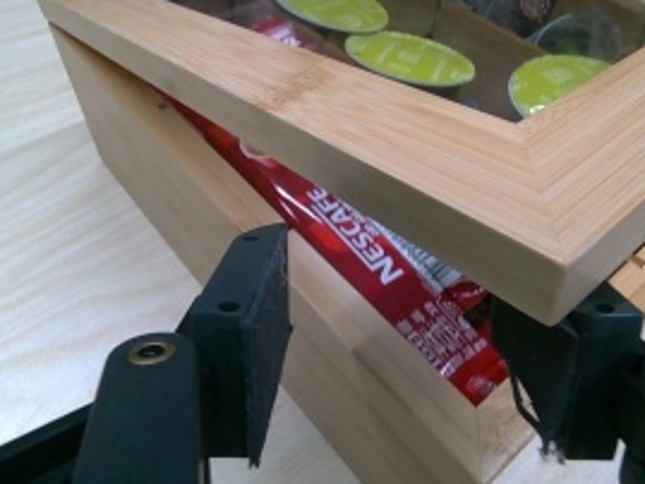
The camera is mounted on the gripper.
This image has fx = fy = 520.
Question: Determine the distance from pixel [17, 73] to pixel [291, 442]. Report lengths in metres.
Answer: 0.279 m

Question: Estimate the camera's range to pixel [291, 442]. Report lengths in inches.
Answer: 7.1 in

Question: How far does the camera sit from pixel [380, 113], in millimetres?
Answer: 96 mm

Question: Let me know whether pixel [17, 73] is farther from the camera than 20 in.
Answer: no

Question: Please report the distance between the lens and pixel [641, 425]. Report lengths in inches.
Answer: 2.7 in

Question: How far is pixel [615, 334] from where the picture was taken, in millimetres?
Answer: 69 mm

